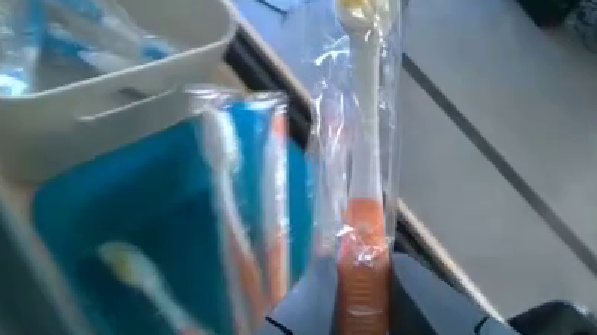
Of the two, the blue bin at [155, 245] and the orange toothbrush at [360, 99], the one nearest the camera is the orange toothbrush.
Depth-wise, of pixel [185, 23] and pixel [506, 78], the nearer is pixel [185, 23].
Between pixel [531, 104] and pixel [435, 172], the object deeper in the scene is pixel [531, 104].
From the viewpoint of this photo, pixel [149, 48] is 284 millimeters away.
Pixel [357, 104] lies at roughly 101 millimeters from the camera.
